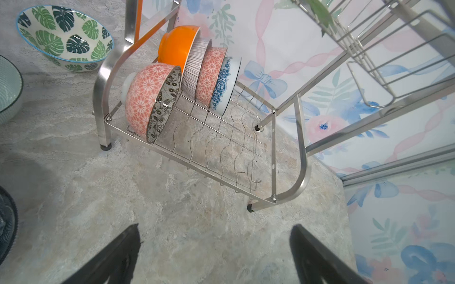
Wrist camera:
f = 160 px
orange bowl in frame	yes
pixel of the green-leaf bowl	(65,37)
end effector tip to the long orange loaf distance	not in this picture
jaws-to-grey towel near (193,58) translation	not in this picture
